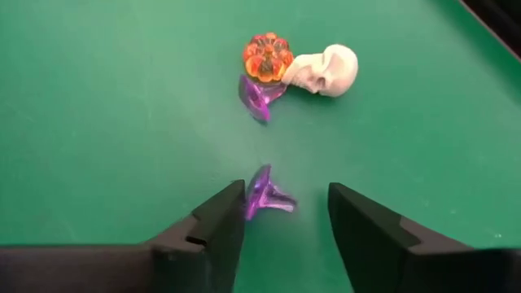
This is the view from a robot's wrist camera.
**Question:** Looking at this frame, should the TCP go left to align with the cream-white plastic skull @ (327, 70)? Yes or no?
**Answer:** No.

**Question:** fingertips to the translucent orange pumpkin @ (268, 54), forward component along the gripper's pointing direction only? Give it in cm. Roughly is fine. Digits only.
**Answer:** 4

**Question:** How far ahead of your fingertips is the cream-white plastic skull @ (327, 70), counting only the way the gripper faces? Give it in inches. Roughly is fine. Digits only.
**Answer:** 1

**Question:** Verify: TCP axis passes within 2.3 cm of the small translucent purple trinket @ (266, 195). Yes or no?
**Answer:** Yes.

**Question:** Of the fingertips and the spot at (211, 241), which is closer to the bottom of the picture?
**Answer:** The spot at (211, 241).

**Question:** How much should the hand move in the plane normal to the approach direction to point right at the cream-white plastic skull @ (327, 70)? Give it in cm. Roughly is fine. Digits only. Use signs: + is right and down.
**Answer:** 2, -5

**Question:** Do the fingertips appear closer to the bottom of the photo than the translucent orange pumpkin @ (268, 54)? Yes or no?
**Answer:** Yes.

